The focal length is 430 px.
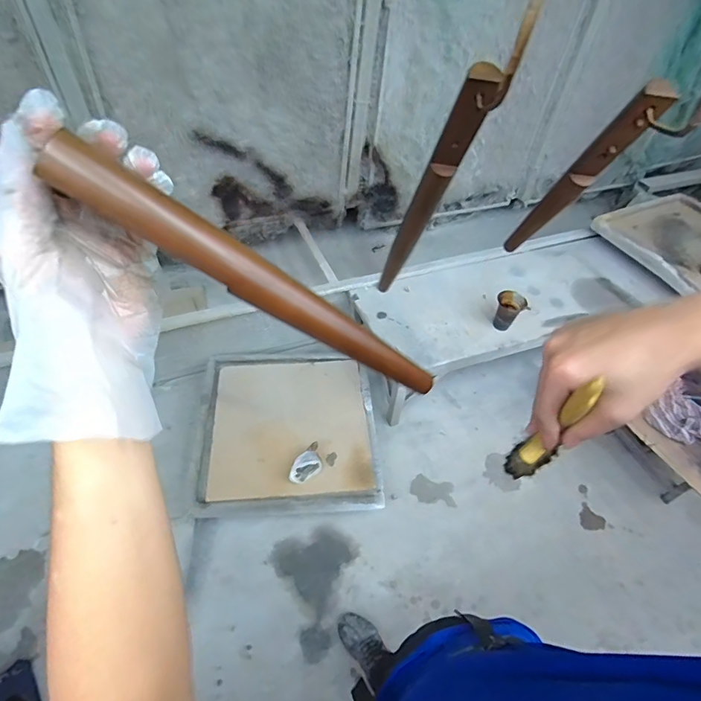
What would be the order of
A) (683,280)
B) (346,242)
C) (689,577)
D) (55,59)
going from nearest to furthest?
(55,59), (689,577), (683,280), (346,242)

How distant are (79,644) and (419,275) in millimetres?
1739

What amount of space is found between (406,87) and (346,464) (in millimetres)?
1627

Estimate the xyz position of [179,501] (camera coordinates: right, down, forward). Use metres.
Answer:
(-0.563, 0.499, 1.414)

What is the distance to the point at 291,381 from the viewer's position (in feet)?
5.571

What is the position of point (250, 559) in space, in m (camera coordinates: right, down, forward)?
(-0.331, 0.690, 1.418)

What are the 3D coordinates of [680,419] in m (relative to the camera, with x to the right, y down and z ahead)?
(1.164, 0.243, 1.513)

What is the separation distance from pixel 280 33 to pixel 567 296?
1.511 m

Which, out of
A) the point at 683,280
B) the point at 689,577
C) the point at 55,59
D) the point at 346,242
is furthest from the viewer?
the point at 346,242

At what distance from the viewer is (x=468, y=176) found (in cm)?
230.5

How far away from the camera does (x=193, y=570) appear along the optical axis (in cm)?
134.9

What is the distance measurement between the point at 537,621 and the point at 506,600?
0.339 ft

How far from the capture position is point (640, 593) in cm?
140.5

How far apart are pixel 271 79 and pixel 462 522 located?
1.817 meters

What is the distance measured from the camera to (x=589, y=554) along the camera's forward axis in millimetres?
1500

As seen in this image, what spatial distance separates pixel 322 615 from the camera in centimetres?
134.3

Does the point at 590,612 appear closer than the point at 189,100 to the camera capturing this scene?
Yes

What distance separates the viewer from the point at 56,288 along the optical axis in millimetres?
248

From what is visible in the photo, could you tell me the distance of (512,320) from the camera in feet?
5.508

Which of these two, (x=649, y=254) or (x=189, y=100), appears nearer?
(x=189, y=100)

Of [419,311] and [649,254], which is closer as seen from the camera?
[419,311]

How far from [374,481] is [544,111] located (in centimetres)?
200.8

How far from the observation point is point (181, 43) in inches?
56.80
